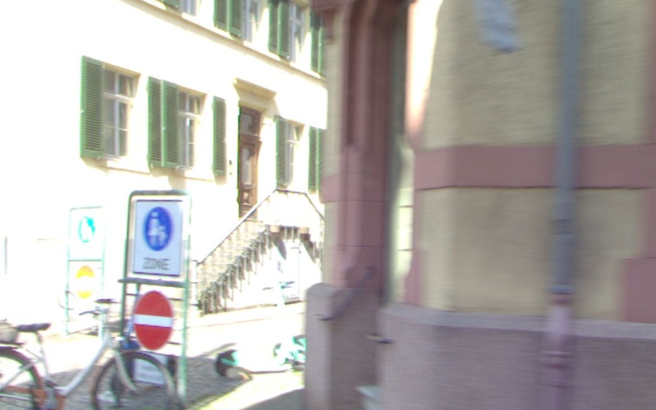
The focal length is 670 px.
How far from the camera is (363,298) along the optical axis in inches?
195

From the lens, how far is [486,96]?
3395mm

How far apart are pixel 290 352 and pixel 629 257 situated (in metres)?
6.34

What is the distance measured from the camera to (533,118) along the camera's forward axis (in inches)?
130

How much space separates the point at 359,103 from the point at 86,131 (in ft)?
32.3

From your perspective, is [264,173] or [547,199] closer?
[547,199]

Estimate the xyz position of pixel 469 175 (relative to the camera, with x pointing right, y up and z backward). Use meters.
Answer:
(0.73, 0.14, -3.40)

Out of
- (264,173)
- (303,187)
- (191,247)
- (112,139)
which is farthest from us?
(303,187)

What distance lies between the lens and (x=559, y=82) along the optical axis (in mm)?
3288

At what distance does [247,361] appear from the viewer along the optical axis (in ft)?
28.5

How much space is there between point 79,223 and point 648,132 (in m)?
10.7

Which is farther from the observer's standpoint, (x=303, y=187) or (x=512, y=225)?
(x=303, y=187)

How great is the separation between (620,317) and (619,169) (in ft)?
2.28

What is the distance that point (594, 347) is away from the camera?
9.84 ft

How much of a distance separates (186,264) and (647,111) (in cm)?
470

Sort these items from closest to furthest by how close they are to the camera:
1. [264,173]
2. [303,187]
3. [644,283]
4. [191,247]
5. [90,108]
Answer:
[644,283], [191,247], [90,108], [264,173], [303,187]

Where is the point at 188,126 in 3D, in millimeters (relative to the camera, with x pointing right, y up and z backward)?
(-3219, 1724, -16452)

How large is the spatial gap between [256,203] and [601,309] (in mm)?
15801

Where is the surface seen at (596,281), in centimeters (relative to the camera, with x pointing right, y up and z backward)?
(132, -36, -315)

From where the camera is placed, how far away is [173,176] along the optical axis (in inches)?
621

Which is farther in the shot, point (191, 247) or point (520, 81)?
point (191, 247)

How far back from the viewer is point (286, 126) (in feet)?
64.0

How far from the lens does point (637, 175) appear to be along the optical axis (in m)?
3.10
